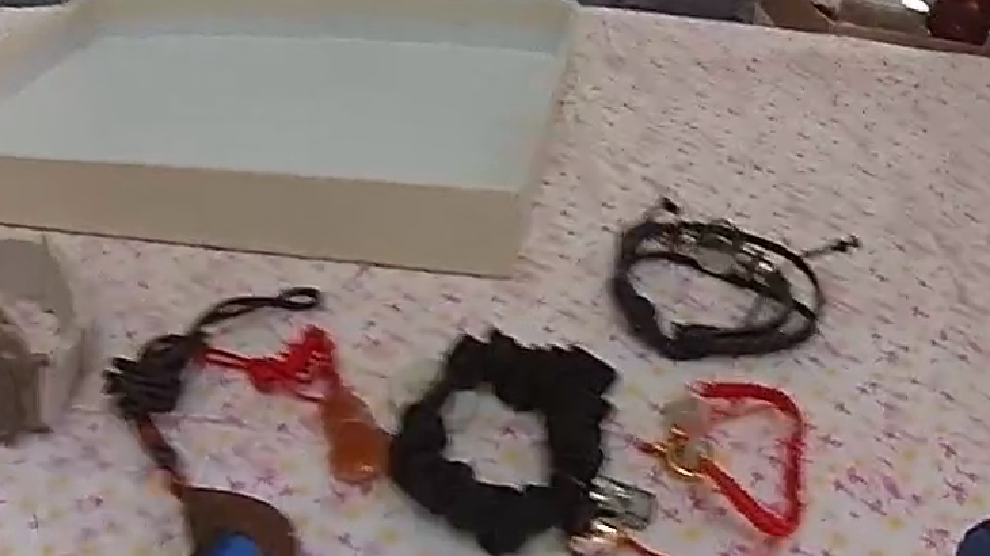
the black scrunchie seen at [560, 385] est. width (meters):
0.052
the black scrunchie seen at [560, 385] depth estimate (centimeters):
22.4
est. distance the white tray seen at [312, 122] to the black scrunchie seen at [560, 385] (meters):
0.224
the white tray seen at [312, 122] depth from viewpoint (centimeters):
37.7
